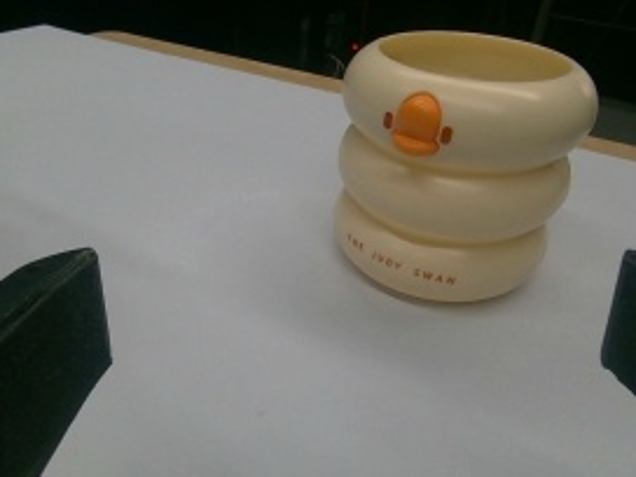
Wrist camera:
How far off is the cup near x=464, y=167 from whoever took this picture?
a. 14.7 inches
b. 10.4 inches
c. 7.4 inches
c
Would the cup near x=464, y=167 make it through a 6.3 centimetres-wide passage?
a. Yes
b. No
b
